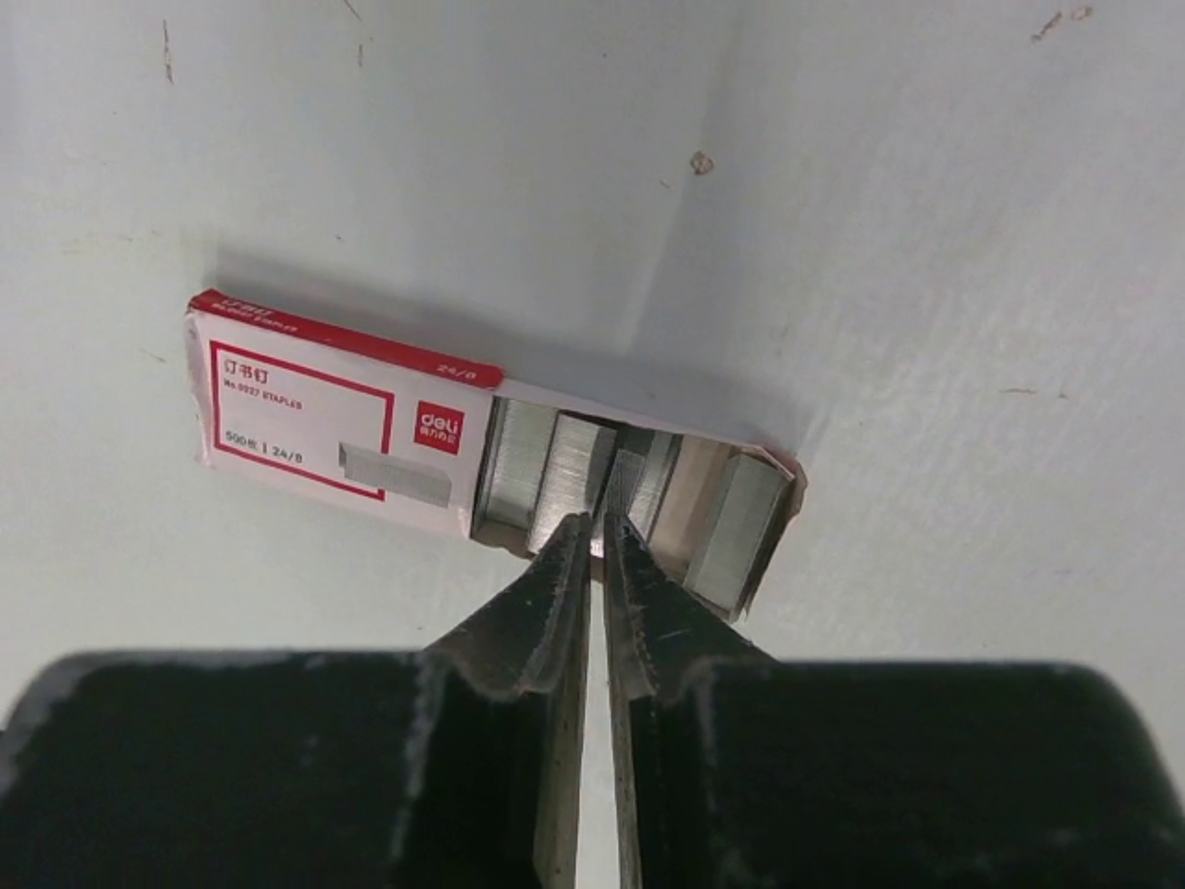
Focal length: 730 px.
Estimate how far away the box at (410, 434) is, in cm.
15.4
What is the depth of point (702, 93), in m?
0.124
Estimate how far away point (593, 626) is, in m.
0.180
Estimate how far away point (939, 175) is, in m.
0.123
